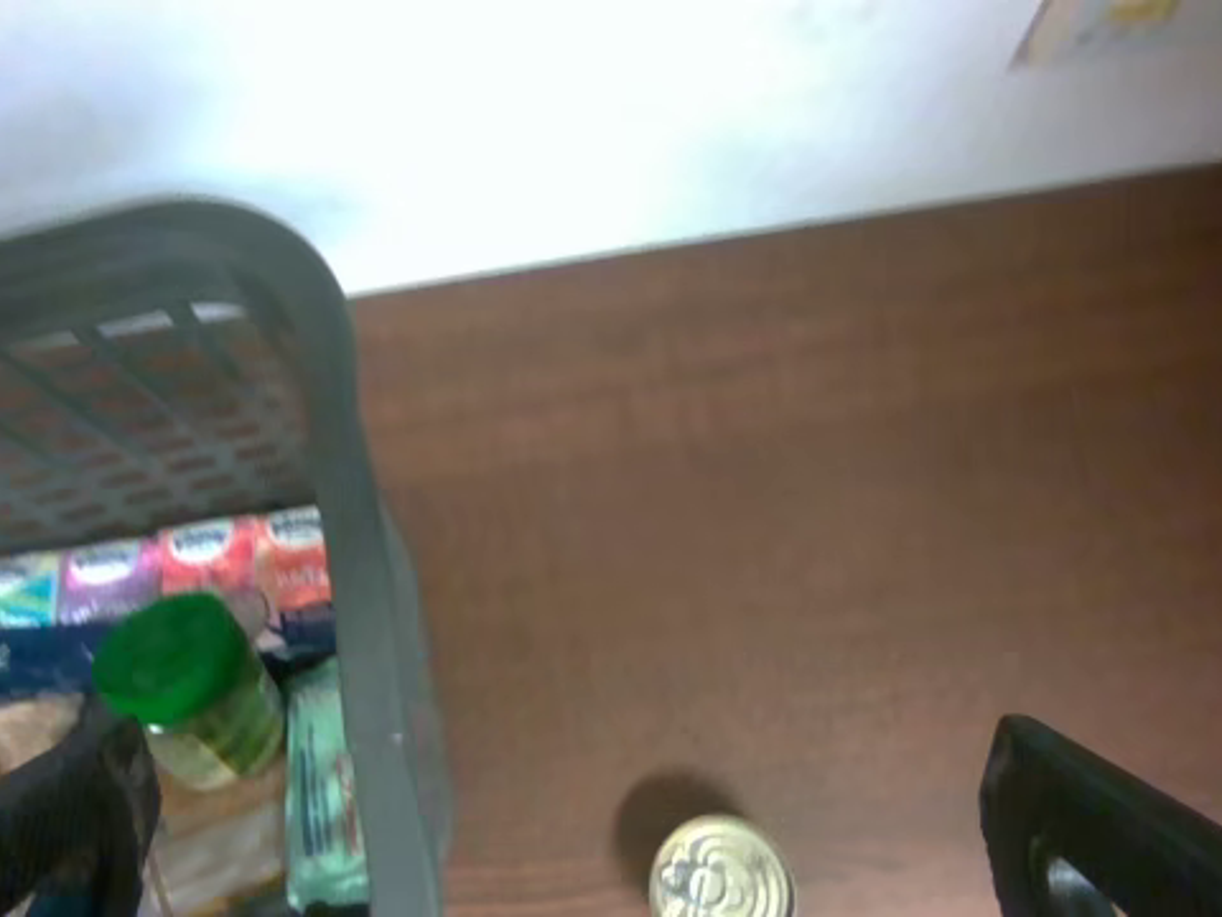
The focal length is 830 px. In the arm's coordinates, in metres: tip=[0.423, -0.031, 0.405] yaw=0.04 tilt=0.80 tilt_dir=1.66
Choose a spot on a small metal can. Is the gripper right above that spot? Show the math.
Small metal can: at (719, 877)
Where the gripper would land: (608, 775)
Offset right in the image ≈ 0.058 m
Offset up in the image ≈ -0.049 m
Image right, in the arm's axes = (cos(yaw), sin(yaw)) = (cos(0.04), sin(0.04)) = (0.999, 0.040)
Image up, in the arm's axes = (-sin(yaw), cos(yaw)) = (-0.040, 0.999)
Move = offset right × image right + offset up × image up = 0.058 × (0.999, 0.040) + (-0.049) × (-0.040, 0.999) = (0.060, -0.047) m
New position = tip + move = (0.423, -0.031) + (0.060, -0.047) = (0.483, -0.078) m
Distance to move = √(0.060² + (-0.047)²) = 0.076 m
Lined up (within 0.02 m)? 0.076 ≥ 0.02, so no
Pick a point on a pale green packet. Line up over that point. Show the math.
Pale green packet: at (329, 880)
Where the gripper would land: (608, 775)
Offset right in the image ≈ -0.132 m
Offset up in the image ≈ -0.049 m
Image right, in the arm's axes = (cos(yaw), sin(yaw)) = (cos(0.04), sin(0.04)) = (0.999, 0.040)
Image up, in the arm's axes = (-sin(yaw), cos(yaw)) = (-0.040, 0.999)
Move = offset right × image right + offset up × image up = -0.132 × (0.999, 0.040) + (-0.049) × (-0.040, 0.999) = (-0.130, -0.054) m
New position = tip + move = (0.423, -0.031) + (-0.130, -0.054) = (0.293, -0.085) m
Distance to move = √((-0.130)² + (-0.054)²) = 0.141 m
Lined up to begin with (within 0.02 m)? 0.141 ≥ 0.02, so no
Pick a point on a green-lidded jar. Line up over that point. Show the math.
Green-lidded jar: at (182, 676)
Where the gripper would land: (608, 775)
Offset right in the image ≈ -0.196 m
Offset up in the image ≈ 0.040 m
Image right, in the arm's axes = (cos(yaw), sin(yaw)) = (cos(0.04), sin(0.04)) = (0.999, 0.040)
Image up, in the arm's axes = (-sin(yaw), cos(yaw)) = (-0.040, 0.999)
Move = offset right × image right + offset up × image up = -0.196 × (0.999, 0.040) + 0.040 × (-0.040, 0.999) = (-0.197, 0.032) m
New position = tip + move = (0.423, -0.031) + (-0.197, 0.032) = (0.226, 0.001) m
Distance to move = √((-0.197)² + 0.032²) = 0.200 m
Lined up to begin with (within 0.02 m)? 0.200 ≥ 0.02, so no
